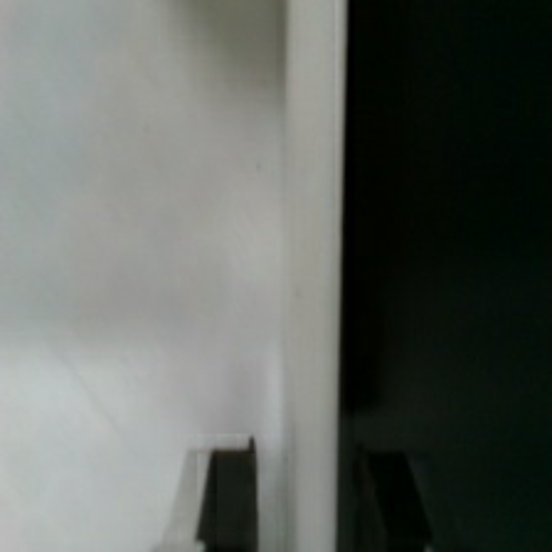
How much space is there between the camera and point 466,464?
0.116m

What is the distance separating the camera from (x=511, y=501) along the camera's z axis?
118mm

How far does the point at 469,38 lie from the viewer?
0.276 ft

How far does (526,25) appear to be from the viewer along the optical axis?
8.4 centimetres

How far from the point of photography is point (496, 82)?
86mm

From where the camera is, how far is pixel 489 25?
0.084 m

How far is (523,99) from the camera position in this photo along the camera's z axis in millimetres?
86

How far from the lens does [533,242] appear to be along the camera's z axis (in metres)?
0.093

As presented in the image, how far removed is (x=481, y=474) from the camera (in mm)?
116
